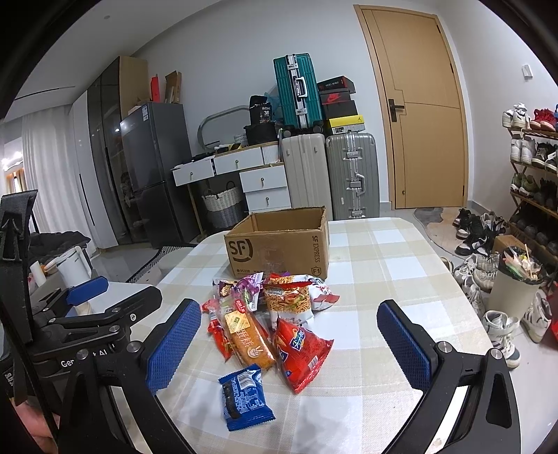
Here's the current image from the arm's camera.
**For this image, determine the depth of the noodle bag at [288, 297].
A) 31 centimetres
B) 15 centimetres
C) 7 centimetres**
A)

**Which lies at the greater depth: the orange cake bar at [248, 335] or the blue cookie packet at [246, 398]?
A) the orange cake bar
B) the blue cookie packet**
A)

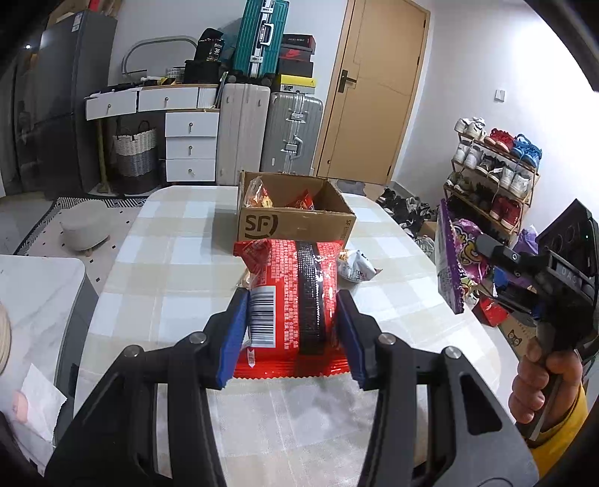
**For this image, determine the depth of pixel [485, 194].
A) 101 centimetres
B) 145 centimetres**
B)

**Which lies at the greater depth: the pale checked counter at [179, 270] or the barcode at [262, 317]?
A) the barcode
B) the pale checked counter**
B)

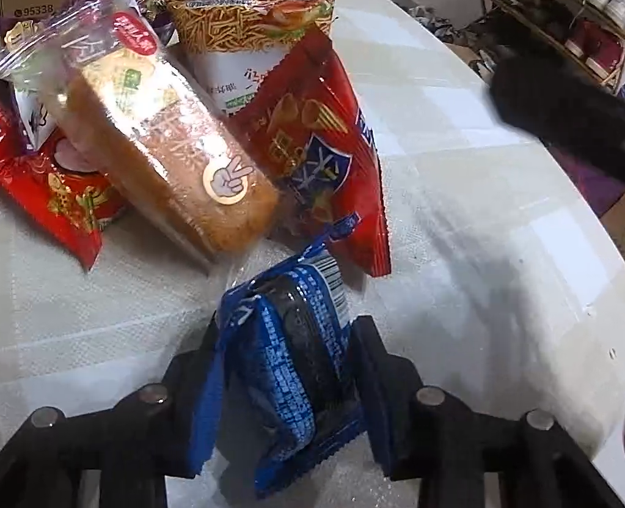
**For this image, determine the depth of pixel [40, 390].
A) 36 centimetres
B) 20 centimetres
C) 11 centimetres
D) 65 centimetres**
C)

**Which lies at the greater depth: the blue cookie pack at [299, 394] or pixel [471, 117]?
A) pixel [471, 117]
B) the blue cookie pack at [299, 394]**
A)

